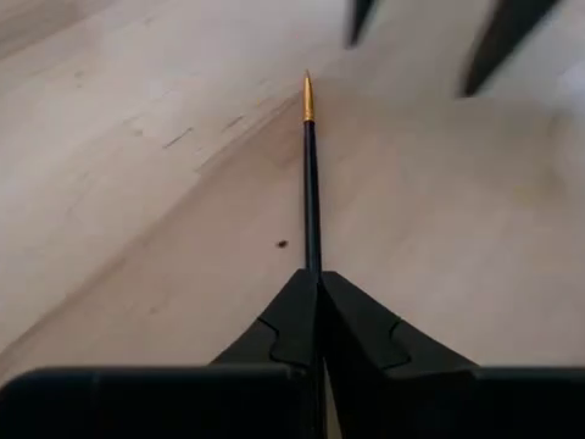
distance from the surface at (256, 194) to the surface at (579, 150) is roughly 125 mm
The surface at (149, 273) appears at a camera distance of 116 mm.
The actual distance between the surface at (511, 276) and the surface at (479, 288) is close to 12 mm.
